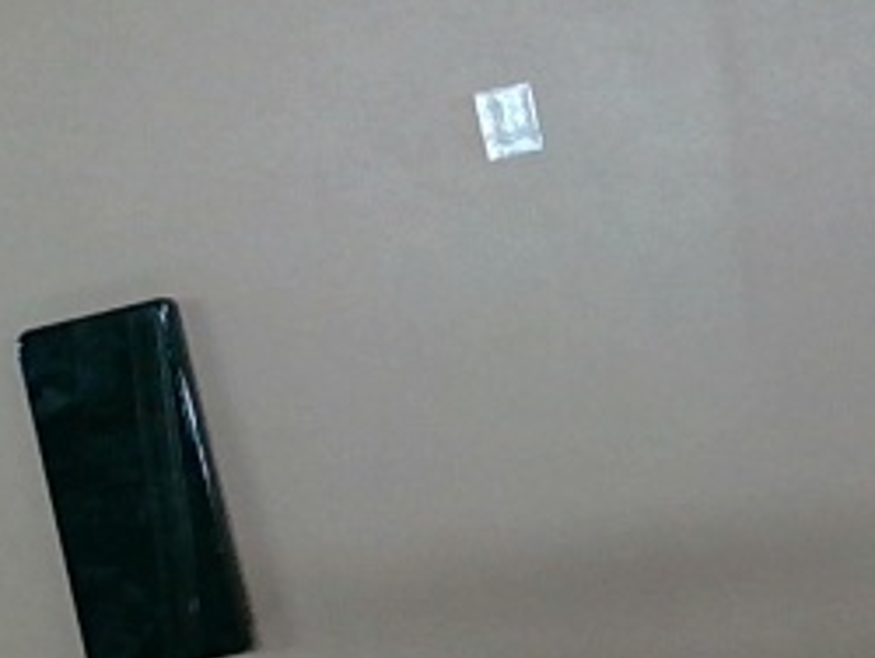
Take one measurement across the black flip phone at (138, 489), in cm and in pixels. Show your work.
True span ≈ 7.4 cm
Edge pixels: (52, 509), (216, 472)
Span in the image = √((216 − 52)² + (509 − 472)²) = 168 px
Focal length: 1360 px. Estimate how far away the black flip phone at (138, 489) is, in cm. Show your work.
Distance from the camera = focal length × true span / span in the image = 1360 × 7.4 / 168 = 59.9 cm
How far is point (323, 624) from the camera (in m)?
0.59
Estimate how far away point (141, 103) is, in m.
0.59
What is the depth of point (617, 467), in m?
0.58
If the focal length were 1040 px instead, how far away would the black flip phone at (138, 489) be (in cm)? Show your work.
Distance from the camera = focal length × true span / span in the image = 1040 × 7.4 / 168 = 45.8 cm
